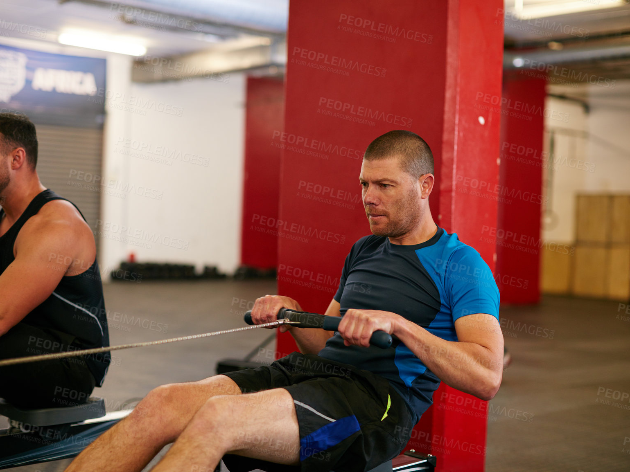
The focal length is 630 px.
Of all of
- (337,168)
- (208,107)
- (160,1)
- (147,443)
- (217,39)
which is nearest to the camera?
(147,443)

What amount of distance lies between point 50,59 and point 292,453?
7.62 meters

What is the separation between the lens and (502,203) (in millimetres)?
8108

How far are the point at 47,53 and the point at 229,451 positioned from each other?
25.0 feet

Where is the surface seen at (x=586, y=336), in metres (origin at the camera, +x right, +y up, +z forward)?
(2.63, -0.97, 6.16)

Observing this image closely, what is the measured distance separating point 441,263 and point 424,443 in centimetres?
86

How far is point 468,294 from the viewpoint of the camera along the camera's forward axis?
1.61 m

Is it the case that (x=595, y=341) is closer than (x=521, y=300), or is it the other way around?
(x=595, y=341)

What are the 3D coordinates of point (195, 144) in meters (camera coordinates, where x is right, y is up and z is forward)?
(-1.83, 1.39, 9.56)

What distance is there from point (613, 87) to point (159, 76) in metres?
6.79

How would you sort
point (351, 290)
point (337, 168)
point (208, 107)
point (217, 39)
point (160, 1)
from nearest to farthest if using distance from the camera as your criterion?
point (351, 290) < point (337, 168) < point (160, 1) < point (217, 39) < point (208, 107)

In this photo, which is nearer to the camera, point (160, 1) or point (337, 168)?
point (337, 168)

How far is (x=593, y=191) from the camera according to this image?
9.84 m

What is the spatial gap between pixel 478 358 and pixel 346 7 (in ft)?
5.23

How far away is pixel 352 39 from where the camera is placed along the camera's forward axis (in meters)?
2.50

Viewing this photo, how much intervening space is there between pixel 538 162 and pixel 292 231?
620cm

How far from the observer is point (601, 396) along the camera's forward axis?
13.0 feet

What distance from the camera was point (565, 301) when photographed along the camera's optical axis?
9.10m

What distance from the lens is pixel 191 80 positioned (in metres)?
9.45

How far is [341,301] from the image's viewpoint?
1.88 metres

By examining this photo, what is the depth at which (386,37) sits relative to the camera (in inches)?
94.3

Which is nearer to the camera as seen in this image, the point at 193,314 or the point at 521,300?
the point at 193,314

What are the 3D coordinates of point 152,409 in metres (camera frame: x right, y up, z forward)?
(-0.38, -0.41, 1.48)
